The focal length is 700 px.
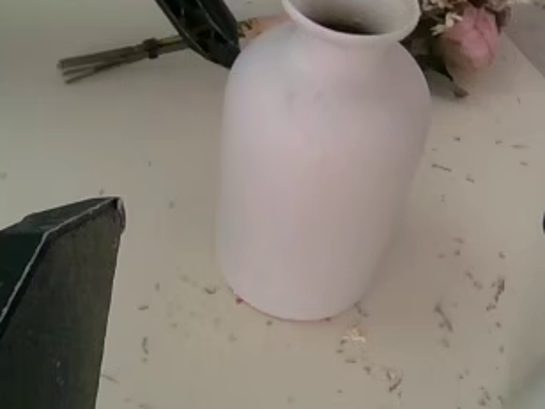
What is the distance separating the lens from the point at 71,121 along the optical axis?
0.38m

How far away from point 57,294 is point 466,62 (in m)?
0.37

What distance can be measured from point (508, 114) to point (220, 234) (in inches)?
8.39

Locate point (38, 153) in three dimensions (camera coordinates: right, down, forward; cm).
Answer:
(-12.0, -2.7, 35.9)

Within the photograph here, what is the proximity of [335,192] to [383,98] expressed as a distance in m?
0.04

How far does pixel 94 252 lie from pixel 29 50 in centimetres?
35.7

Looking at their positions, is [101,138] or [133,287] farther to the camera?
[101,138]

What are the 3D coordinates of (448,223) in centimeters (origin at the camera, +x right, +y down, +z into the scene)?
(9.0, 1.0, 36.0)

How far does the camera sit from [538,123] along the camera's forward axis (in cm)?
42.1

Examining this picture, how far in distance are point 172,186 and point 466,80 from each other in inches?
7.56

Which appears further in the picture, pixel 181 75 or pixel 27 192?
pixel 181 75

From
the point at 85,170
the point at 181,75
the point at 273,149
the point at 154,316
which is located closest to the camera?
the point at 273,149

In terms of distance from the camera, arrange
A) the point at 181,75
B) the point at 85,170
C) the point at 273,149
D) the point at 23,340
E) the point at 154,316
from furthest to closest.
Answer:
the point at 181,75 > the point at 85,170 > the point at 154,316 > the point at 273,149 > the point at 23,340

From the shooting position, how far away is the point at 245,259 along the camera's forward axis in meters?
0.30

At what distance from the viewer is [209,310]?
1.020ft

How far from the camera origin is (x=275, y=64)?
23.7 cm

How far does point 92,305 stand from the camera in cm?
9.2

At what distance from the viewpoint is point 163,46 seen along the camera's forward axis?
407mm

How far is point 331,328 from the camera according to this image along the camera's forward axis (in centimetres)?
31.3

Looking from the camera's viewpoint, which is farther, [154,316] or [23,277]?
[154,316]

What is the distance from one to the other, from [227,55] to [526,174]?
0.590ft

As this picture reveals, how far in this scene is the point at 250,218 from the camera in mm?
278

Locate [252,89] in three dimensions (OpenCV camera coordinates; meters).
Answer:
(-0.007, -0.040, 0.243)
